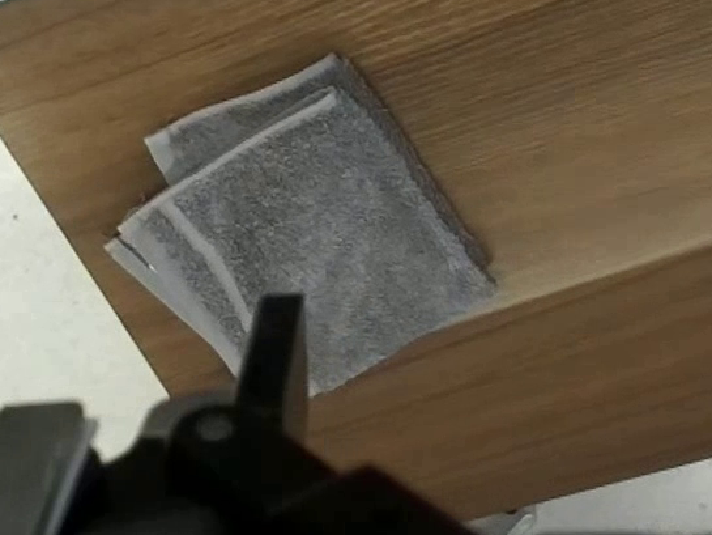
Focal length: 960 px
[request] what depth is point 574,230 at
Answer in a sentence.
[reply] It's 563 mm away.
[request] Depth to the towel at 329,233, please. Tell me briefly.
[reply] Roughly 543 mm.
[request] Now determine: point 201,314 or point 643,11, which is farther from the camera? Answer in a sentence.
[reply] Point 201,314 is further.
